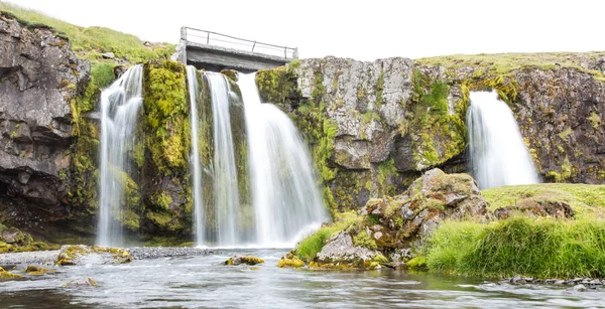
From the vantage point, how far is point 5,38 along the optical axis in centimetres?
2434

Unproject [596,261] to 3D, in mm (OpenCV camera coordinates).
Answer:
(5322, 1935, 9078)

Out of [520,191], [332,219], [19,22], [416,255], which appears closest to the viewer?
[416,255]

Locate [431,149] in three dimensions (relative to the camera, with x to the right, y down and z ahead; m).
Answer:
(8.27, -0.32, 32.25)

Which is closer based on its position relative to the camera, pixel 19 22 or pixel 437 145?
pixel 19 22

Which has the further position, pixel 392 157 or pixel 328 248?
pixel 392 157

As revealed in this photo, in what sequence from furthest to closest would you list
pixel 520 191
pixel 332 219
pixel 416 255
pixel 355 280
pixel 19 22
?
pixel 332 219 → pixel 19 22 → pixel 520 191 → pixel 416 255 → pixel 355 280

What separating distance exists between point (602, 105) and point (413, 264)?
114ft

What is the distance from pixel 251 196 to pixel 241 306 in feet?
69.8

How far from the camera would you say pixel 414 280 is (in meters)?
9.98

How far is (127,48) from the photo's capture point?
146 ft

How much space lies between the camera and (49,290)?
9258 mm

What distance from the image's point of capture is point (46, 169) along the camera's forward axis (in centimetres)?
2441

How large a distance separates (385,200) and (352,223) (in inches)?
43.4

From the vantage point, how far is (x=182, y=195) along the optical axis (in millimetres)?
25734

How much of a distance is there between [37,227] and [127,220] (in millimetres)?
4657

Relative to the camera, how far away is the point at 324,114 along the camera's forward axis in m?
32.2

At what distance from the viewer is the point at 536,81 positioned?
37.4 m

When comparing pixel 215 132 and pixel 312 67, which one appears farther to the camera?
pixel 312 67

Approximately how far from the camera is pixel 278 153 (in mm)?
30062

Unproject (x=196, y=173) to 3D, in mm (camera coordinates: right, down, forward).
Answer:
(-5590, 1007, 26344)

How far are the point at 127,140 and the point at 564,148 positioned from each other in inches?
1193

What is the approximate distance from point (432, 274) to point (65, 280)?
8.19 meters
